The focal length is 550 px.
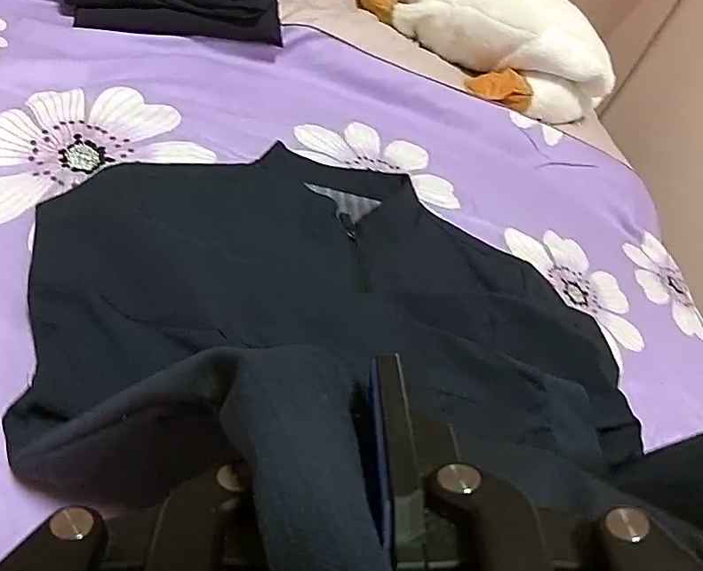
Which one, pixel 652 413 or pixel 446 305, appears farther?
pixel 652 413

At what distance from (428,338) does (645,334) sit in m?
0.408

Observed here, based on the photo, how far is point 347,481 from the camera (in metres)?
0.084

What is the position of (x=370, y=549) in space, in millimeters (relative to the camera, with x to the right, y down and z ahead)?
(3, 38, 73)

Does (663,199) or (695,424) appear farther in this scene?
(663,199)

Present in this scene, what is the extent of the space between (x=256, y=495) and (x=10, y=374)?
0.283 m

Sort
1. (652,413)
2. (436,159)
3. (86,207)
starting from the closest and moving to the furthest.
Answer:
(86,207) → (652,413) → (436,159)

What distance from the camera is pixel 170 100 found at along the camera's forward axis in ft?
1.823

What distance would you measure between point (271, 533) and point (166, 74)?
0.618m

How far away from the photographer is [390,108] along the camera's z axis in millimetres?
777

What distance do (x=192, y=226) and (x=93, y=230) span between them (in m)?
0.084

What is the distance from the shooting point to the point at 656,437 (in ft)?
1.746

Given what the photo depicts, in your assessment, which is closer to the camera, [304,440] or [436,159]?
[304,440]

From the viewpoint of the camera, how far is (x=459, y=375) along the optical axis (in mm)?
446

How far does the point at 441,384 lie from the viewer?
0.434 meters

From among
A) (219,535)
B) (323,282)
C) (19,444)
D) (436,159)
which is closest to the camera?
(219,535)

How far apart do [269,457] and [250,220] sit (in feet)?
1.290

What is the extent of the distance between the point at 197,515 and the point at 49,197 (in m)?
0.399

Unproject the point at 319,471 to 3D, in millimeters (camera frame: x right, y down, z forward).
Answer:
(-5, 30, 85)

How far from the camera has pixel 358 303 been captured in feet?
1.504

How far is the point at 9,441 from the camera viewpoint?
9.92 inches

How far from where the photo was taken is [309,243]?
48.3 centimetres

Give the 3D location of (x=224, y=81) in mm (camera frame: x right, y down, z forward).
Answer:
(-158, -250, 631)
